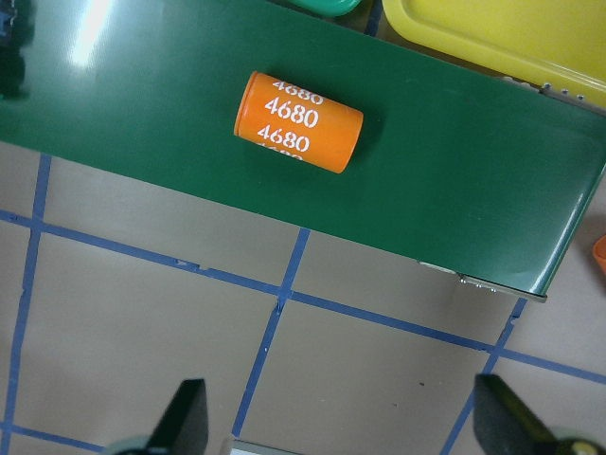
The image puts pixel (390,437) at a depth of 50.5 cm.
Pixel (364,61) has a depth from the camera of 31.8 cm.
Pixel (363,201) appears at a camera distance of 34.7 cm.
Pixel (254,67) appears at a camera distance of 31.8 cm.
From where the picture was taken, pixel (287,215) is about 34.9 cm away.
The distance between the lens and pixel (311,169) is 34.0 cm.
